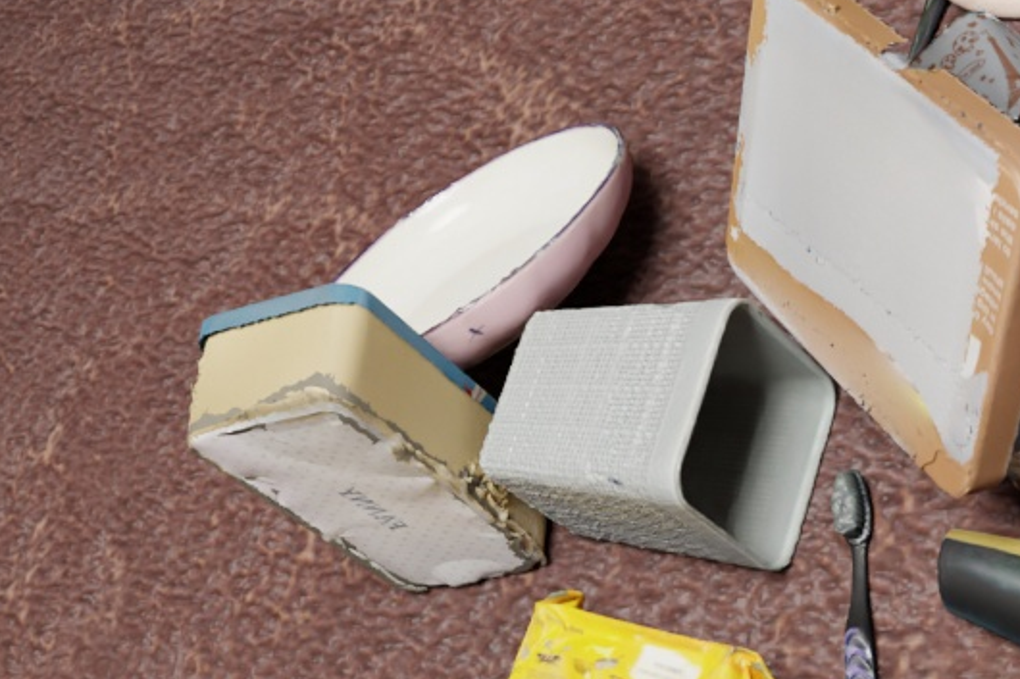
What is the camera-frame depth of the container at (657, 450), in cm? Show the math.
Opposite edges: (487, 432), (830, 432)
Actual size parallel to the image plane ≈ 14.4 cm
Size in pixels = 830 − 487 = 343 px
Focal length ≈ 1770 px
Distance from the camera = focal length × actual size / size in pixels = 1770 × 14.4 / 343 = 74.3 cm
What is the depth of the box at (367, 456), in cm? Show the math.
Opposite edges: (203, 323), (545, 556)
Actual size parallel to the image plane ≈ 17.7 cm
Size in pixels = √((545 − 203)² + (556 − 323)²) = 414 px
Distance from the camera = focal length × actual size / size in pixels = 1770 × 17.7 / 414 = 75.7 cm
